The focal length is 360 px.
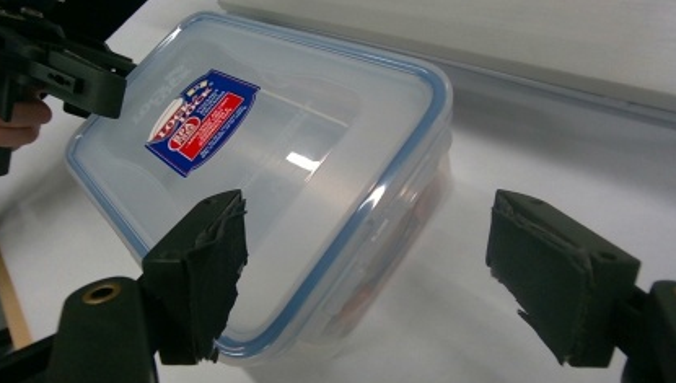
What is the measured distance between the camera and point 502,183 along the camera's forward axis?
0.17 meters

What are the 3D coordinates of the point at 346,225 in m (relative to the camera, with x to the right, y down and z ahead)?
(0.003, 0.011, 0.116)

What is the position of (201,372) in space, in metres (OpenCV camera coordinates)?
(-0.071, 0.094, 0.183)

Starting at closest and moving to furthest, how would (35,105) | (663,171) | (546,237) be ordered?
(546,237), (663,171), (35,105)

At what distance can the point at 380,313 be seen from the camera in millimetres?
163

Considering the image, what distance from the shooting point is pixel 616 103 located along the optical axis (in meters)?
0.16

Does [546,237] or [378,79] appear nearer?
[546,237]

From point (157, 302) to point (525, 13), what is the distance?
0.736 feet

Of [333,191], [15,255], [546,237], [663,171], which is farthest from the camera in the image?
[15,255]

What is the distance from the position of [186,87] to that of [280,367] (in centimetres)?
14.9

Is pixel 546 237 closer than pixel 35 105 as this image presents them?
Yes

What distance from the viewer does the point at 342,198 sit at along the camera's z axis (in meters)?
0.12

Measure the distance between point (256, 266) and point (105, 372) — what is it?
0.07m

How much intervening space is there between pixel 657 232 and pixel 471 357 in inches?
3.47

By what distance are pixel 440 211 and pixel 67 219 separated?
0.29m

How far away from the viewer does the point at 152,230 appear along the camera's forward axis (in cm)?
14.2

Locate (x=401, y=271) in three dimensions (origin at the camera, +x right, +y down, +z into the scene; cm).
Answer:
(3.0, 3.8, 16.9)

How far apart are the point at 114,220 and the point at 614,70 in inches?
9.28

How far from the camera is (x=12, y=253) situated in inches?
11.51

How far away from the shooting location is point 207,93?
0.570 ft

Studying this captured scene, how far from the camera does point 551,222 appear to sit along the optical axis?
0.07 meters

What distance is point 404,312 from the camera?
0.16m

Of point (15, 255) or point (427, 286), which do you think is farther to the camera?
point (15, 255)
